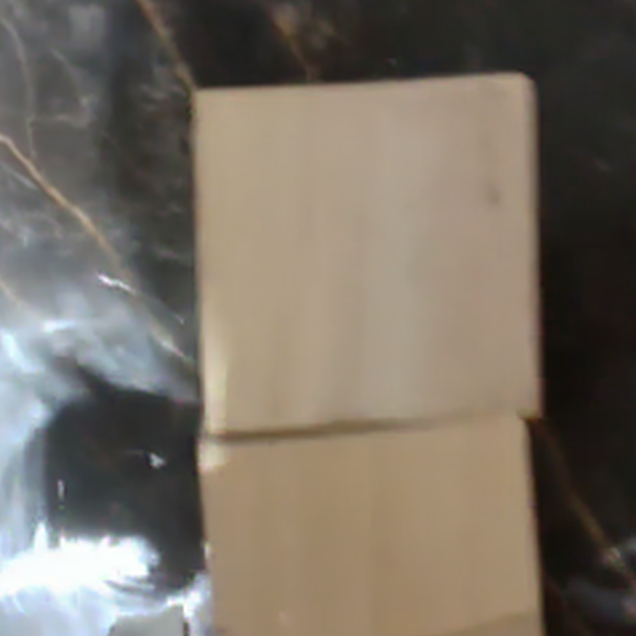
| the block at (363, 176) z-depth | 20.8 centimetres |
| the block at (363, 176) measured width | 5.9 centimetres |
